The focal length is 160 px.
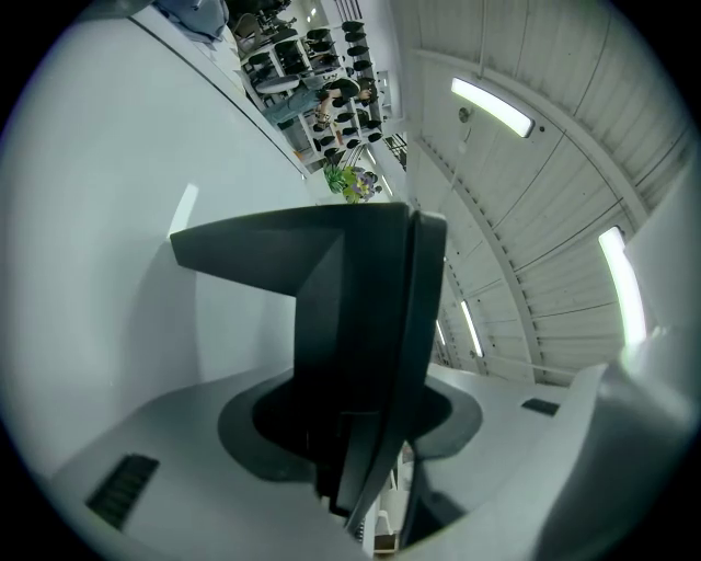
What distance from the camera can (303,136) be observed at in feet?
8.875

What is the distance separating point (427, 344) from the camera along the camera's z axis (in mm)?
83

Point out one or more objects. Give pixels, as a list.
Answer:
- black handset (356, 319)

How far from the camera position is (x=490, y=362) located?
3.033 metres

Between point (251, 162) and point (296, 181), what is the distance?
160 millimetres

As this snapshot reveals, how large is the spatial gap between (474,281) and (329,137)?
4.103 meters

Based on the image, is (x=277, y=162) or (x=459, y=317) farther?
(x=459, y=317)

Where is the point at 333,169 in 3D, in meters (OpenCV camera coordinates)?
(-0.042, -0.265, 0.352)

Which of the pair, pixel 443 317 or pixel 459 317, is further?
pixel 443 317

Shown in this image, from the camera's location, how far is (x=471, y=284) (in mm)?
3340

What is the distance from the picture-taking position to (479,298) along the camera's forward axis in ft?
10.346

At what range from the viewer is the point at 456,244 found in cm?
353.9

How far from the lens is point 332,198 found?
426mm

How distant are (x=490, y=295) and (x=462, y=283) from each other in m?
1.045

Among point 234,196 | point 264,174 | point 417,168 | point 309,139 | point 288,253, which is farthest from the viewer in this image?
point 417,168

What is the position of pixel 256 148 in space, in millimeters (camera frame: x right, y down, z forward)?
(-129, -181, 174)

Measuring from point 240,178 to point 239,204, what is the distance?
0.035 m

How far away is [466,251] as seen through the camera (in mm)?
3203
